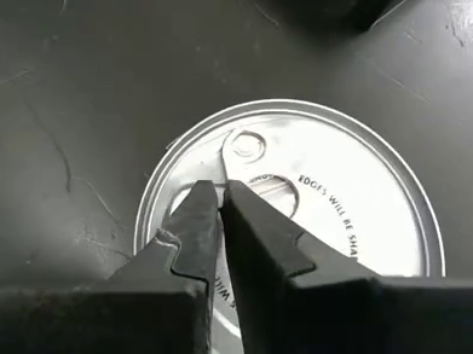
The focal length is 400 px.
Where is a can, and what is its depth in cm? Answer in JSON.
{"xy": [313, 161], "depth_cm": 13.0}
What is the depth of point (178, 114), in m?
0.154
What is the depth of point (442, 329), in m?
0.038
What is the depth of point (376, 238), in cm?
12.7
